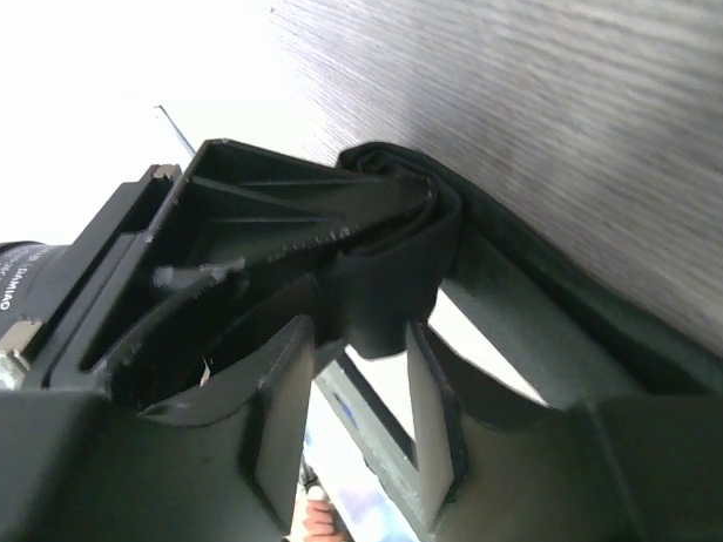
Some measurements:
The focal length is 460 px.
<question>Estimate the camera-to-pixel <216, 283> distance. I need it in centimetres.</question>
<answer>Close to 11 cm.</answer>
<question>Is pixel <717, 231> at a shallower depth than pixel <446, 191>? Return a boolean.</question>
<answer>true</answer>
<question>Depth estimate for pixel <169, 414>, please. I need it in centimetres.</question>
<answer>Around 7 cm.</answer>
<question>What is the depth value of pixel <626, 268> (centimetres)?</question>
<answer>Its depth is about 11 cm.</answer>
